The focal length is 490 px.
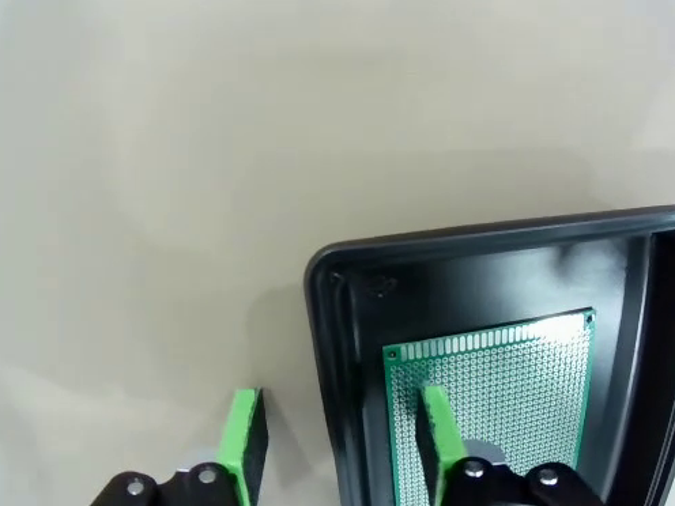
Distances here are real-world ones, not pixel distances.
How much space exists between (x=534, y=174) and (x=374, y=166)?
5.2 cm

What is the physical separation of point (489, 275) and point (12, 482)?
0.213 meters

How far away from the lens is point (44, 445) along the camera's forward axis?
160mm

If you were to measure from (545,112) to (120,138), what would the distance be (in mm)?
131

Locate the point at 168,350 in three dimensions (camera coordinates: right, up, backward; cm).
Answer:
(-5.6, -3.2, -15.3)

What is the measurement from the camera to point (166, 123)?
135 millimetres

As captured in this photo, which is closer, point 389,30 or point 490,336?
point 389,30

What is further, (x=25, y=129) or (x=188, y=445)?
(x=188, y=445)

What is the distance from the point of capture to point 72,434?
0.160 metres

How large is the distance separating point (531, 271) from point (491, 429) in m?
0.062

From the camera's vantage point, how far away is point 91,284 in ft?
0.477

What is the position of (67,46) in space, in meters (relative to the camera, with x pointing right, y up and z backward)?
(-0.082, 0.063, -0.125)

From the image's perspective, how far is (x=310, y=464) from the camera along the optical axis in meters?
0.170

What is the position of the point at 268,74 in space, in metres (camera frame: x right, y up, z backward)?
(-0.020, 0.051, -0.134)

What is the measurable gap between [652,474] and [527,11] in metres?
0.185

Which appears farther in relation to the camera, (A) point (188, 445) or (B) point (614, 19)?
(A) point (188, 445)

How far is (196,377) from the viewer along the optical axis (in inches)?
6.17

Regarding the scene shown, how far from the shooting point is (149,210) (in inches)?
5.55

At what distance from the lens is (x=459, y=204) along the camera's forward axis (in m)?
0.149

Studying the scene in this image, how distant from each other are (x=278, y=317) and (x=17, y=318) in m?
0.094

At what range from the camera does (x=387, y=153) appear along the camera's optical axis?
14.2 cm
